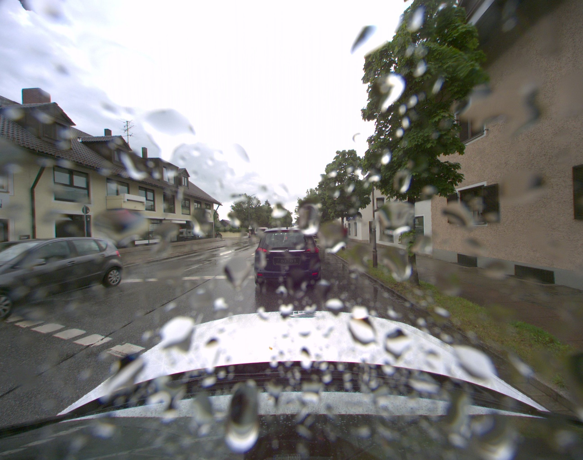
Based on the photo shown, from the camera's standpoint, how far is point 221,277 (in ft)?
23.9

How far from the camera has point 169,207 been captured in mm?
26092

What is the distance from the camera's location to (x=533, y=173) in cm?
557

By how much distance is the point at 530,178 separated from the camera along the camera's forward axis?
5627 millimetres

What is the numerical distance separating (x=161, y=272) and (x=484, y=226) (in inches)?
470

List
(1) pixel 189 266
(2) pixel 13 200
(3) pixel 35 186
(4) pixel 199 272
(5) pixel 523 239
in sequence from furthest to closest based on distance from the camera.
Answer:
(3) pixel 35 186, (2) pixel 13 200, (1) pixel 189 266, (4) pixel 199 272, (5) pixel 523 239

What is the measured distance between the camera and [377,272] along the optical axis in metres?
6.90

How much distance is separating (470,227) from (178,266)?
12226mm

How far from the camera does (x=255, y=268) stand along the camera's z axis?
5.41m

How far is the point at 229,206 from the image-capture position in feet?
182

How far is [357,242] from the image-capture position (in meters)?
24.7

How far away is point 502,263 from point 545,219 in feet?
5.73

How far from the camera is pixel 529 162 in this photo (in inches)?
222

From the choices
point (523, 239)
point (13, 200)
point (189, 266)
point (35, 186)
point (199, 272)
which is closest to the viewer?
point (523, 239)

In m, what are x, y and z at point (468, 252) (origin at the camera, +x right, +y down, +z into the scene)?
(6.24, 0.84, 7.87)

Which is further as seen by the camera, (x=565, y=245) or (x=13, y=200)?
(x=13, y=200)

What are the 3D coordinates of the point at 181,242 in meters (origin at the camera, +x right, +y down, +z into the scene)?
(-12.96, 1.60, 24.76)

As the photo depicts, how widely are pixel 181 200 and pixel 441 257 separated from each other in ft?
93.4

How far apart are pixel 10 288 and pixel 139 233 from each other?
2164 centimetres

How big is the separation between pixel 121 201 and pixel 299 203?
44.0 metres

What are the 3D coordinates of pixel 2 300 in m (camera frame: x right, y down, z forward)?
(-5.77, 1.40, 4.30)

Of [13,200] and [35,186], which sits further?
[35,186]

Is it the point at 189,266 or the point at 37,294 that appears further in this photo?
the point at 189,266
